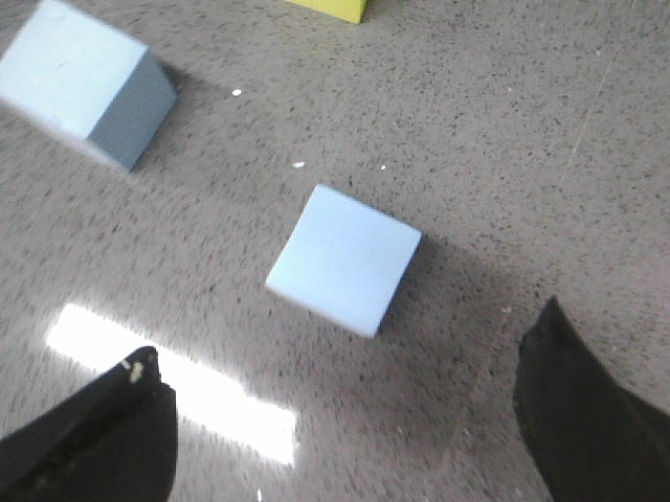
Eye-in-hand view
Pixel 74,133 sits 26.0 cm from the camera.
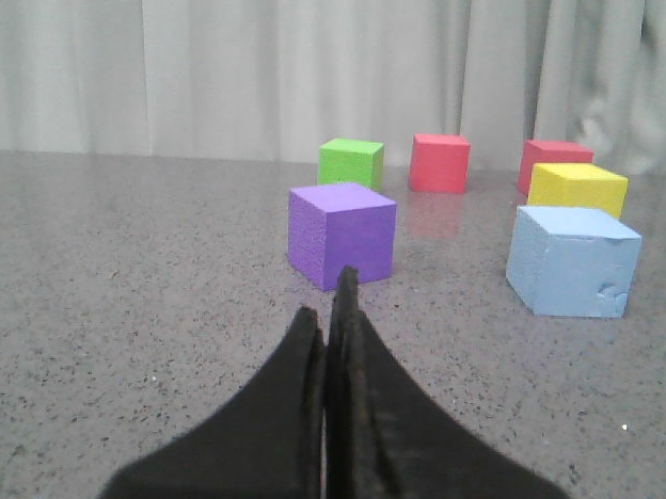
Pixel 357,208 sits 36.4 cm from the camera.
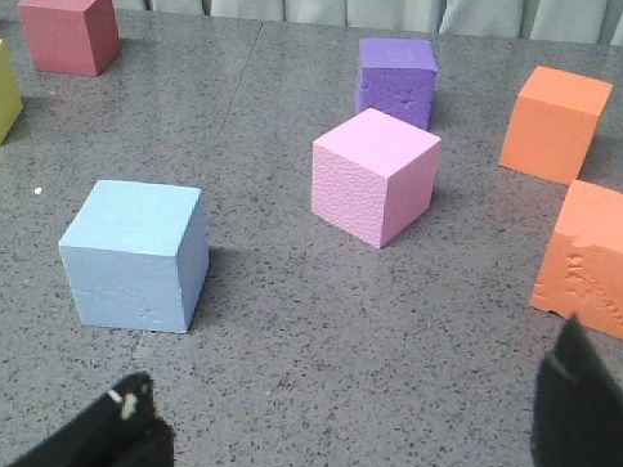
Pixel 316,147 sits 41.1 cm from the camera.
